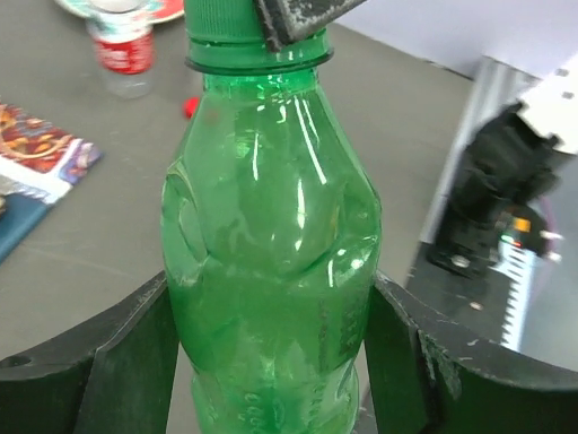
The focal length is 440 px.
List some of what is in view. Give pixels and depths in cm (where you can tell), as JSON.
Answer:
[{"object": "small green bottle", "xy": [269, 244], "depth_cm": 10.4}, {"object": "red cap", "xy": [192, 106]}, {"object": "red label", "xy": [128, 54], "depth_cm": 49.4}]

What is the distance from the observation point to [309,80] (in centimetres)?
10.4

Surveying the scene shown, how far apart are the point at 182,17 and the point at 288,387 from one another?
0.66m

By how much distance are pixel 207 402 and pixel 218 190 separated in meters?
0.07

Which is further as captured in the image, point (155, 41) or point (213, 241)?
point (155, 41)

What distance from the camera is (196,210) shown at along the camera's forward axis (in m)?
0.11

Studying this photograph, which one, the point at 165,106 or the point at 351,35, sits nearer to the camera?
the point at 165,106

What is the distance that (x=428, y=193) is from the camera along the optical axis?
55.9 centimetres

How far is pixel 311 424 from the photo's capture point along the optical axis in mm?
131

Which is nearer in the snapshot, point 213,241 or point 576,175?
point 213,241

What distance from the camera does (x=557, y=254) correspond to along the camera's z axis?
1.754ft

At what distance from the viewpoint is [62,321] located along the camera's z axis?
0.40 meters

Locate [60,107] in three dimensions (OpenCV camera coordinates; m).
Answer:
(-0.281, -0.134, 0.529)

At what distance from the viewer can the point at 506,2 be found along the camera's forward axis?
65.0 centimetres

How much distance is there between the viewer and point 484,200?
19.07 inches

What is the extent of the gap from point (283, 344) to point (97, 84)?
54.8cm

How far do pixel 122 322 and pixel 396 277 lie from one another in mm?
424

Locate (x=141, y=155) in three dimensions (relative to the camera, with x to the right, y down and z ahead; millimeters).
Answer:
(-174, -73, 514)
